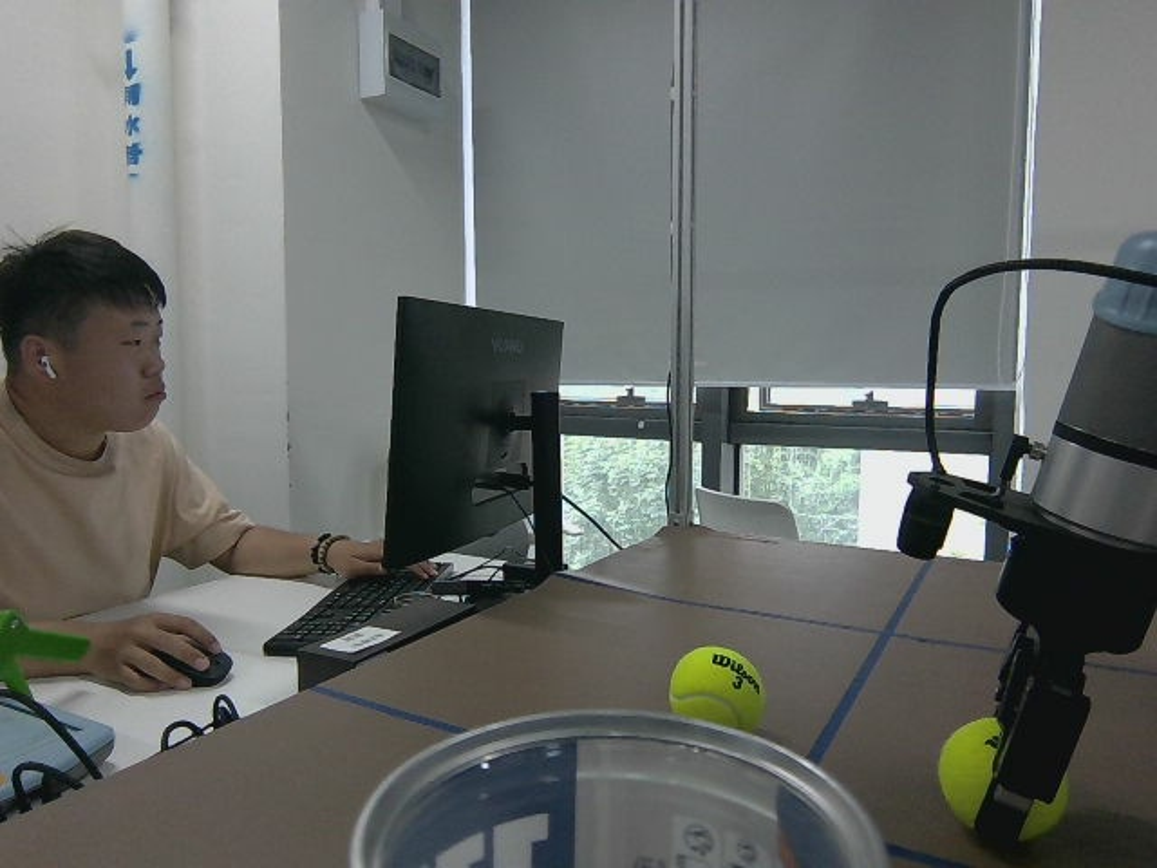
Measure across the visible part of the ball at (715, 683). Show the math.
True size ~ 6.5 cm
Endpoints: (673, 674), (763, 695)
Apparent size = sqrt((763 - 673)**2 + (695 - 674)**2) = 92 px
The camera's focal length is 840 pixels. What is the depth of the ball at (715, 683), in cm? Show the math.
Distance = focal length * true size / apparent size = 840 * 6.5 / 92 = 59.3 cm
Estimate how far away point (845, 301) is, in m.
2.451
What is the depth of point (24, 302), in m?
1.020
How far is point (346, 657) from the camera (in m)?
0.873
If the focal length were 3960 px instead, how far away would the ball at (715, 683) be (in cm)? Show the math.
Distance = focal length * true size / apparent size = 3960 * 6.5 / 92 = 279.8 cm
